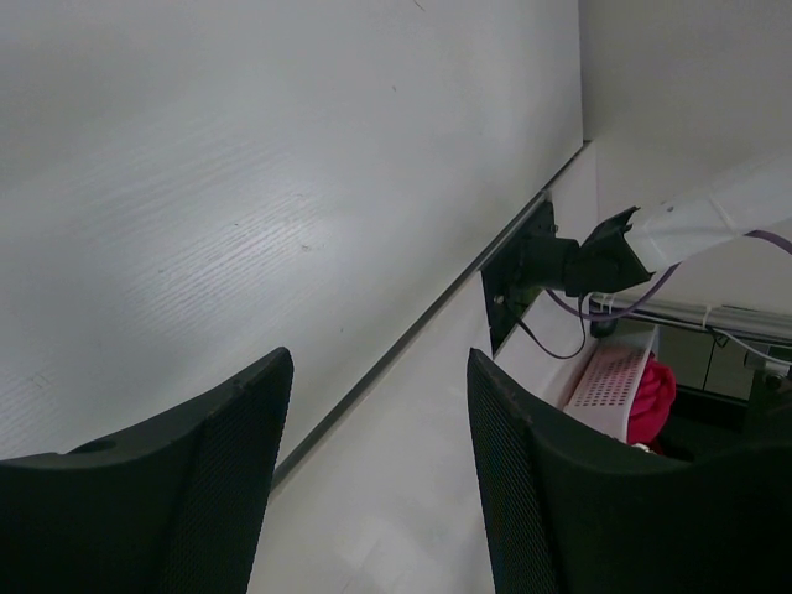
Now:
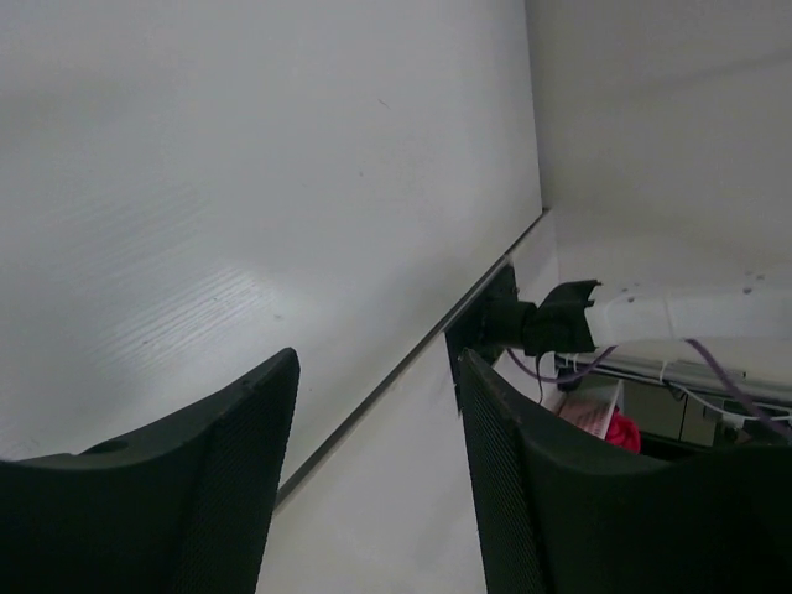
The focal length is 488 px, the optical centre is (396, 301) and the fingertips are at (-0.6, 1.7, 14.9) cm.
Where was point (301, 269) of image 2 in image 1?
[332, 193]
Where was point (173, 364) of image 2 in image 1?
[195, 298]
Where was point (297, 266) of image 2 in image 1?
[328, 190]
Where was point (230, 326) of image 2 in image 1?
[254, 255]
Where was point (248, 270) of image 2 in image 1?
[274, 192]
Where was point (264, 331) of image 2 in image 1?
[290, 260]
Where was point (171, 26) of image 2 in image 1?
out of view
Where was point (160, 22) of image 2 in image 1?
out of view
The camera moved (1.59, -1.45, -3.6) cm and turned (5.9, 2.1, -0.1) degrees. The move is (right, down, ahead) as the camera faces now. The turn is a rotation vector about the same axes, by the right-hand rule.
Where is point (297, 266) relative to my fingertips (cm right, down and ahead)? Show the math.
Same point in image 1: (328, 190)
Lens distortion: small
Corrected for the turn = (328, 190) rotated by (-5.9, -2.1, 0.1) degrees = (311, 241)
Parallax in y = 241 - 266 = -25 px
Pixels from centre = 241 - 301 = -60 px
Depth = (focal length · move down - pixels from centre · move ahead) / parallax = (488 · (-1.45) - (-60) · (-3.6)) / (-25) = (-707.6 - 216) / (-25) = -923.6 / (-25) = 36.9 cm
Right of the camera = (x - centre x) · depth / focal length = (297 - 396) · 36.9 / 488 = -7.5 cm
Down from the camera = (y - centre y) · depth / focal length = (266 - 301) · 36.9 / 488 = -2.6 cm
Offset = (right, down, depth) - fingertips = (-7.5, -2.6, 36.9) - (-0.6, 1.7, 14.9) = (-6.9, -4.3, 22.0) cm
If I closed now, would that point be between the fingertips? no
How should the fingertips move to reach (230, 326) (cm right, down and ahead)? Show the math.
Same point in image 1: (254, 255)
Lens distortion: small
Corrected for the turn = (254, 255) rotated by (-5.9, -2.1, 0.1) degrees = (235, 305)
Parallax in y = 305 - 326 = -21 px
Pixels from centre = 305 - 301 = 4 px
Depth = (focal length · move down - pixels from centre · move ahead) / parallax = (488 · (-1.45) - 4 · (-3.6)) / (-21) = (-707.6 - (-14.4)) / (-21) = -693.2 / (-21) = 33.0 cm
Right of the camera = (x - centre x) · depth / focal length = (230 - 396) · 33.0 / 488 = -11.2 cm
Down from the camera = (y - centre y) · depth / focal length = (326 - 301) · 33.0 / 488 = 1.7 cm
Offset = (right, down, depth) - fingertips = (-11.2, 1.7, 33.0) - (-0.6, 1.7, 14.9) = (-10.6, 0.0, 18.1) cm
If I closed now, would that point be between the fingertips? no
